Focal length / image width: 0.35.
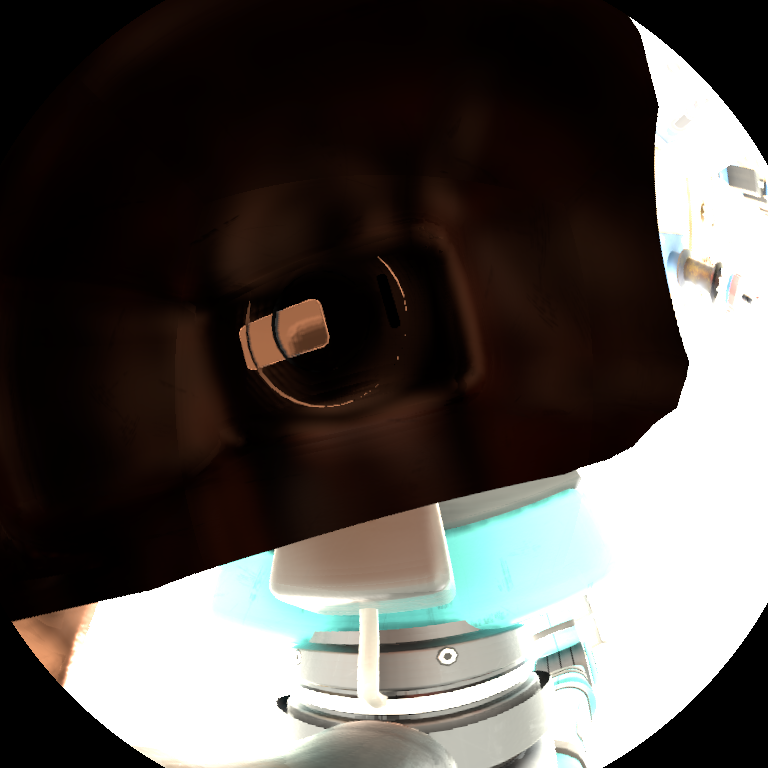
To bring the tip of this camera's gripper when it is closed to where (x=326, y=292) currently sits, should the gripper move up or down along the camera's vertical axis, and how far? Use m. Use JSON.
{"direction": "up", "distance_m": 0.022}

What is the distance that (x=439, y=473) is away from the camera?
0.024m

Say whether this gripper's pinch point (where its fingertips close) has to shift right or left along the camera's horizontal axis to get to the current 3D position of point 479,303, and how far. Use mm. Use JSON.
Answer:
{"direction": "right", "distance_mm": 19}

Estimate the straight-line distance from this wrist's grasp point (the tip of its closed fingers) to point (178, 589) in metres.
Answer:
2.907

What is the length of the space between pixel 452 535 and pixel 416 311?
0.053m

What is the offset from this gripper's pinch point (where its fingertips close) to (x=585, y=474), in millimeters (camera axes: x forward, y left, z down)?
(1846, -1996, 896)

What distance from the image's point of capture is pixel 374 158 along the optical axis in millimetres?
27

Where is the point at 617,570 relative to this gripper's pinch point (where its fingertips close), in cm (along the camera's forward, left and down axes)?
(116.6, -214.8, 171.5)

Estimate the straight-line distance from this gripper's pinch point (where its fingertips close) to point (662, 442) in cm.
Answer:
196.4

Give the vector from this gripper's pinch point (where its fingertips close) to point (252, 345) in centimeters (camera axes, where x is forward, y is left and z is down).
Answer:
(-9.7, 3.3, -1.0)

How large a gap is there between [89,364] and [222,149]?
0.041 metres

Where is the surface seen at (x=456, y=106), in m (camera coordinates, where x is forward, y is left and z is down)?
(0.017, -0.008, -0.030)

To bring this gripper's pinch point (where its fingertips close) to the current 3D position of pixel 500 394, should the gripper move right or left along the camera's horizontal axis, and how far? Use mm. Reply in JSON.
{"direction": "right", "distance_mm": 19}

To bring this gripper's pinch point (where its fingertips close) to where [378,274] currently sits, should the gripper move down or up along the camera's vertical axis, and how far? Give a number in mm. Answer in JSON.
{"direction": "up", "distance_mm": 26}

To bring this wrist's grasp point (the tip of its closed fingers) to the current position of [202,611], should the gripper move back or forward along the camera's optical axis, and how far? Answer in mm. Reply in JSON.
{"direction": "forward", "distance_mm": 1308}

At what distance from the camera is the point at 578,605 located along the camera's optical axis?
163.0cm

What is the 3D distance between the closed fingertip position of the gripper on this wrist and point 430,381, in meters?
0.100

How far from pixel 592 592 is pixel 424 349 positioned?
3.691 m

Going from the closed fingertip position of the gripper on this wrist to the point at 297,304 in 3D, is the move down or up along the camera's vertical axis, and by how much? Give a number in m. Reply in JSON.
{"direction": "up", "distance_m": 0.020}

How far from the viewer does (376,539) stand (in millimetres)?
38
